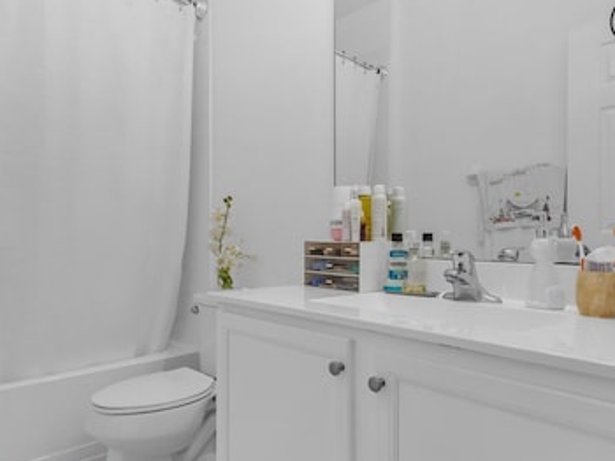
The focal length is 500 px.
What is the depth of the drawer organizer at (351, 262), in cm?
149.1
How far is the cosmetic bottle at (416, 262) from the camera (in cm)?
140.1
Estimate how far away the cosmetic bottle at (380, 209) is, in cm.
147.1
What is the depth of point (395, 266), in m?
1.428
